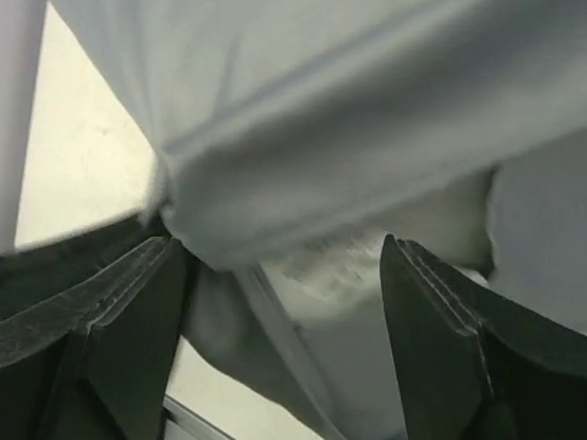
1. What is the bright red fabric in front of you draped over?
The fabric in front of you is grey, not bright red.
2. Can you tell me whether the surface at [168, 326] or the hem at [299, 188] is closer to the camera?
the surface at [168, 326]
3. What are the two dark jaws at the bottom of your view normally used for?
Gripping and holding objects
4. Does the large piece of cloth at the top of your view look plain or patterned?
Plain, with soft folds
